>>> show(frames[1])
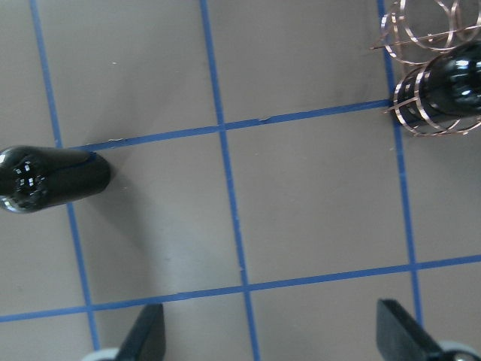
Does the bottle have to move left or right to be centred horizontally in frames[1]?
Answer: right
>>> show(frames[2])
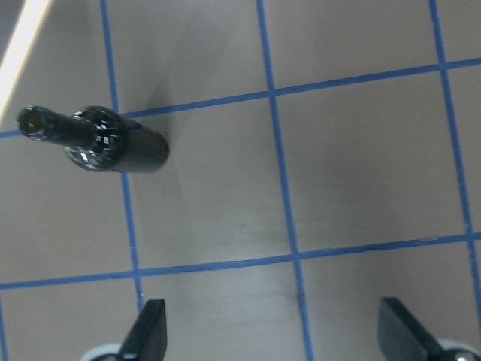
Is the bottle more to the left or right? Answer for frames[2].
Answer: left
